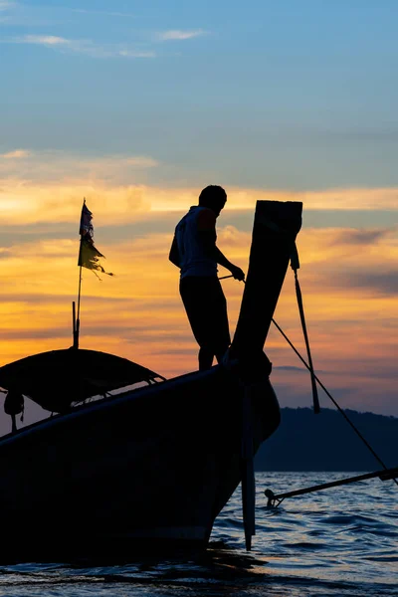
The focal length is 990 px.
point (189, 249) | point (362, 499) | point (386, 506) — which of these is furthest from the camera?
point (362, 499)

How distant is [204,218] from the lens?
11.2 metres

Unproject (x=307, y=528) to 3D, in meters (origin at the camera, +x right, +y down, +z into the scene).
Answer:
(2.23, 4.72, 20.31)

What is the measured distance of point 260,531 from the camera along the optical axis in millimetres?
19156

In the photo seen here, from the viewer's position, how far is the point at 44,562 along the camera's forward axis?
1196 cm

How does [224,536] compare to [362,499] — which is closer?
[224,536]

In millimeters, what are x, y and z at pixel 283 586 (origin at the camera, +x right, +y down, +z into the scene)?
(854, 2924, 10055)

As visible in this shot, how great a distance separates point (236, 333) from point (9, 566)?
4.00m

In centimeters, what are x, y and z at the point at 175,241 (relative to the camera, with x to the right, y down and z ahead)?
(-29, -70, 1212)

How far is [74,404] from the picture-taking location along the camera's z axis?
17.4 metres

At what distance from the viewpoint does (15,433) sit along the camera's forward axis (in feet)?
42.4

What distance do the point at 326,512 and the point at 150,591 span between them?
62.6 feet

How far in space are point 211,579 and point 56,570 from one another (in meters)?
1.97

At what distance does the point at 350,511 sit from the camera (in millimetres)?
27250

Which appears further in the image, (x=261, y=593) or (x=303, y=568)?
(x=303, y=568)

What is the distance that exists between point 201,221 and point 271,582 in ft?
13.1

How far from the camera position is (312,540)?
16.9 meters

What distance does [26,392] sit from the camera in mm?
17422

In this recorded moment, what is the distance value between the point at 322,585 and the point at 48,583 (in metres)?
2.83

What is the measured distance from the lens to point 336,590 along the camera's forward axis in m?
9.92

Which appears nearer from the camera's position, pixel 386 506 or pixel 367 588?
pixel 367 588

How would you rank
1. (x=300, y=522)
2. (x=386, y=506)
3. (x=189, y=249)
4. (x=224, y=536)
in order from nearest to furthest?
(x=189, y=249) → (x=224, y=536) → (x=300, y=522) → (x=386, y=506)

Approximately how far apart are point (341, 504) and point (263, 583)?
23455 mm
